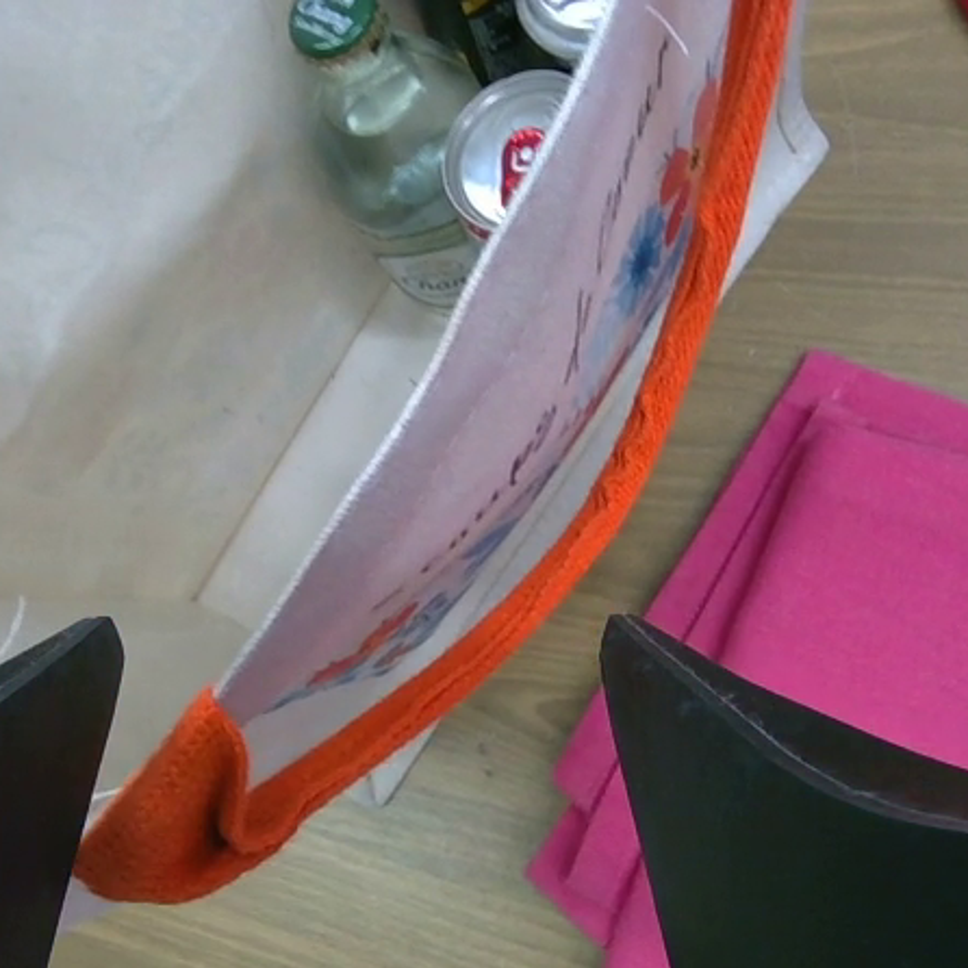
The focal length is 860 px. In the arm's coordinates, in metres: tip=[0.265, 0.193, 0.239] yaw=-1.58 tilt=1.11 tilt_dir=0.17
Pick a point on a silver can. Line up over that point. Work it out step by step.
Silver can: at (498, 131)
Spot straight below the gripper: (355, 637)
Error right in the picture ≈ 0.013 m
Error up in the picture ≈ 0.157 m
Picture right, in the arm's axes = (cos(yaw), sin(yaw)) = (cos(-1.58), sin(-1.58)) = (-0.009, -1.000)
Picture up, in the arm's axes = (-sin(yaw), cos(yaw)) = (1.000, -0.009)
Move = error right · picture right + error up · picture up = 0.013 · (-0.009, -1.000) + 0.157 · (1.000, -0.009) = (0.157, -0.014) m
New position = tip + move = (0.265, 0.193) + (0.157, -0.014) = (0.422, 0.179) m
Distance to move = √(0.157² + (-0.014)²) = 0.158 m
Lined up before the move (within 0.02 m)? 0.158 ≥ 0.02, so no
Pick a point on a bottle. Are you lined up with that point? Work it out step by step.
Bottle: at (391, 87)
Spot straight below the gripper: (355, 637)
Error right in the picture ≈ -0.018 m, ignoring height (the point only appears right of the landing spot because of the viewpoint)
Error up in the picture ≈ 0.172 m
Picture right, in the arm's axes = (cos(yaw), sin(yaw)) = (cos(-1.58), sin(-1.58)) = (-0.009, -1.000)
Picture up, in the arm's axes = (-sin(yaw), cos(yaw)) = (1.000, -0.009)
Move = error right · picture right + error up · picture up = -0.018 · (-0.009, -1.000) + 0.172 · (1.000, -0.009) = (0.172, 0.016) m
New position = tip + move = (0.265, 0.193) + (0.172, 0.016) = (0.437, 0.209) m
Distance to move = √(0.172² + 0.016²) = 0.173 m
Lined up (within 0.02 m)? 0.173 ≥ 0.02, so no
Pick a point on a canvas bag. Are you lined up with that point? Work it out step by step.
Canvas bag: at (120, 385)
Spot straight below the gripper: (355, 637)
Error right in the picture ≈ -0.127 m
Error up in the picture ≈ 0.099 m
Picture right, in the arm's axes = (cos(yaw), sin(yaw)) = (cos(-1.58), sin(-1.58)) = (-0.009, -1.000)
Picture up, in the arm's axes = (-sin(yaw), cos(yaw)) = (1.000, -0.009)
Move = error right · picture right + error up · picture up = -0.127 · (-0.009, -1.000) + 0.099 · (1.000, -0.009) = (0.100, 0.126) m
New position = tip + move = (0.265, 0.193) + (0.100, 0.126) = (0.365, 0.319) m
Distance to move = √(0.100² + 0.126²) = 0.161 m
Lined up (within 0.02 m)? 0.161 ≥ 0.02, so no
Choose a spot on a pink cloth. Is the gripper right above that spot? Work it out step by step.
Pink cloth: at (877, 569)
Spot straight below the gripper: (355, 637)
Error right in the picture ≈ 0.116 m
Error up in the picture ≈ 0.030 m
Picture right, in the arm's axes = (cos(yaw), sin(yaw)) = (cos(-1.58), sin(-1.58)) = (-0.009, -1.000)
Picture up, in the arm's axes = (-sin(yaw), cos(yaw)) = (1.000, -0.009)
Move = error right · picture right + error up · picture up = 0.116 · (-0.009, -1.000) + 0.030 · (1.000, -0.009) = (0.029, -0.116) m
New position = tip + move = (0.265, 0.193) + (0.029, -0.116) = (0.294, 0.077) m
Distance to move = √(0.029² + (-0.116)²) = 0.120 m
Lined up (within 0.02 m)? 0.120 ≥ 0.02, so no
